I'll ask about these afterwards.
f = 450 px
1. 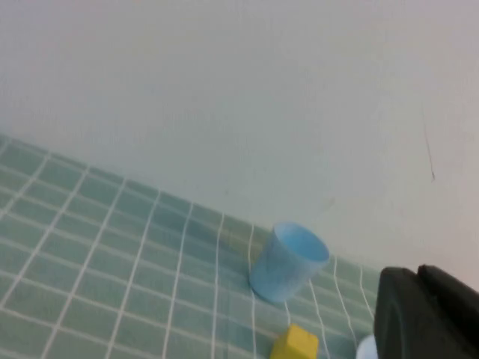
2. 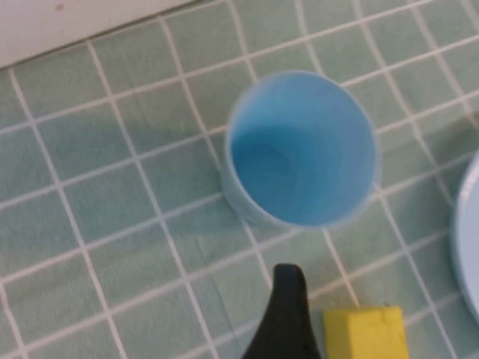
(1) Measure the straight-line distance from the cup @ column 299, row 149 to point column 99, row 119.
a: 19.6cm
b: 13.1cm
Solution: b
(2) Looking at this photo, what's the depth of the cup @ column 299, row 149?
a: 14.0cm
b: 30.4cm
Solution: b
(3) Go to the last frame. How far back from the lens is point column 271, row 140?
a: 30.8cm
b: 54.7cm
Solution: a
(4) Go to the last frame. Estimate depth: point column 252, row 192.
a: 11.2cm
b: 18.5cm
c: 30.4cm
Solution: c
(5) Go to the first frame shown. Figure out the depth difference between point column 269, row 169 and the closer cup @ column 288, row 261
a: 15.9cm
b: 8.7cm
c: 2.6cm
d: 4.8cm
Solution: b
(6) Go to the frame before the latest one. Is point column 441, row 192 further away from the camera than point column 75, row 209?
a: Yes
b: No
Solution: a
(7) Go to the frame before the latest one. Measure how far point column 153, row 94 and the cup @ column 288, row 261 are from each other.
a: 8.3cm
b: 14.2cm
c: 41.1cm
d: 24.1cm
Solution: d
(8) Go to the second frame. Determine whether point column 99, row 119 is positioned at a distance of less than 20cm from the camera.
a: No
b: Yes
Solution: a
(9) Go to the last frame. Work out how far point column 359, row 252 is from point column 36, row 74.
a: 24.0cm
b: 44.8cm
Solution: a
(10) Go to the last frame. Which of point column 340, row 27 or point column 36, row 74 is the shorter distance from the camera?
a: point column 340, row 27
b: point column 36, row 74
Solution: b
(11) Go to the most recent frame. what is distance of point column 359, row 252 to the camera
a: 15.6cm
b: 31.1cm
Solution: b
